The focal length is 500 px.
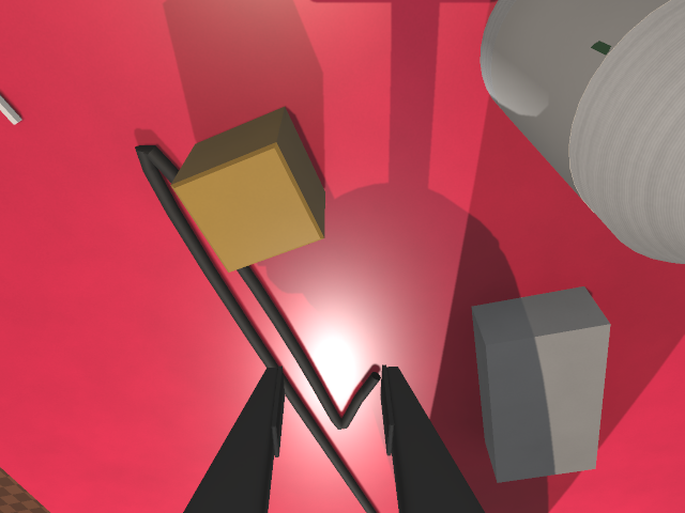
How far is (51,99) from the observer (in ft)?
0.60

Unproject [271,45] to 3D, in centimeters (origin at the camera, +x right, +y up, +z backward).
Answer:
(-2.5, 7.3, -17.4)

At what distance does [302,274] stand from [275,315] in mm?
25

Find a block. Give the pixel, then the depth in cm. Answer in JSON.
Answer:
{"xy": [253, 191], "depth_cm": 16.3}

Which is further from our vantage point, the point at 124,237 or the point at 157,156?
the point at 124,237

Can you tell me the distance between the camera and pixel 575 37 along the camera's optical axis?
0.377 ft

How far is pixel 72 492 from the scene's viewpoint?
32.0 centimetres

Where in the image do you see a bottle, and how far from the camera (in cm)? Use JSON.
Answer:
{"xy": [600, 106], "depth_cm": 9.9}

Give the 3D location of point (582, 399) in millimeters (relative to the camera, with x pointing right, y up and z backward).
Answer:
(115, -68, -240)

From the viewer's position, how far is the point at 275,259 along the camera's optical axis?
224mm

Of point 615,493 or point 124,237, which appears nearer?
point 124,237

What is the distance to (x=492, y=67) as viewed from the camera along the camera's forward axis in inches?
6.44

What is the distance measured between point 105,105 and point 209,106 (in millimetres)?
38

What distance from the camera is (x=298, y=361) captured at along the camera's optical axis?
252 mm

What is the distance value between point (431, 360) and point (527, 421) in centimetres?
5.4

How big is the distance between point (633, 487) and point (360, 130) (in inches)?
12.01

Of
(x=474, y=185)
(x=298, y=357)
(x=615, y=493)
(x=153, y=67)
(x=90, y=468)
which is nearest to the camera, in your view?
(x=153, y=67)

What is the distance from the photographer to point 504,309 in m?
0.23

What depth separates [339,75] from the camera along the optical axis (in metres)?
0.18
